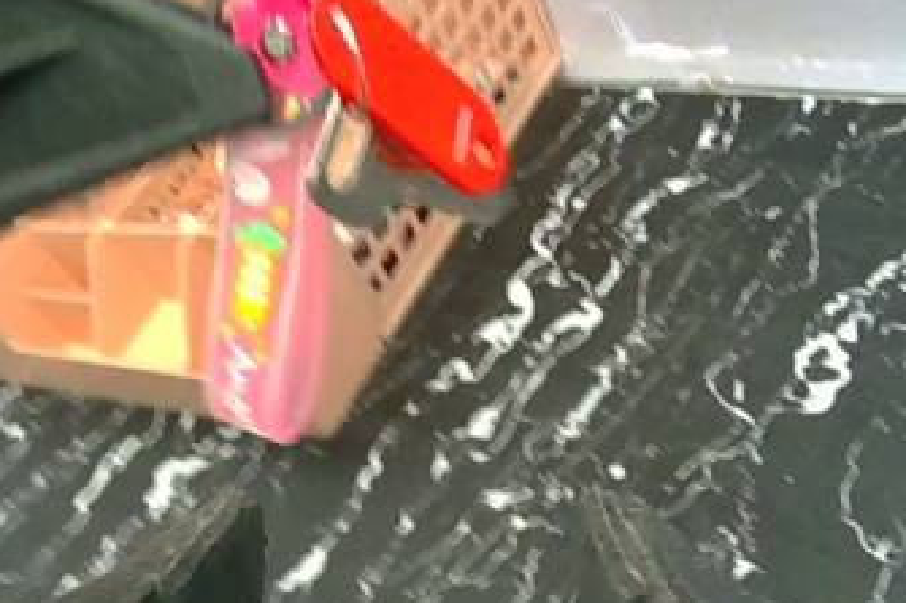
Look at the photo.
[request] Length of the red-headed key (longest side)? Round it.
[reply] 4 centimeters
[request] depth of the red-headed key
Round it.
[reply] 18 centimeters
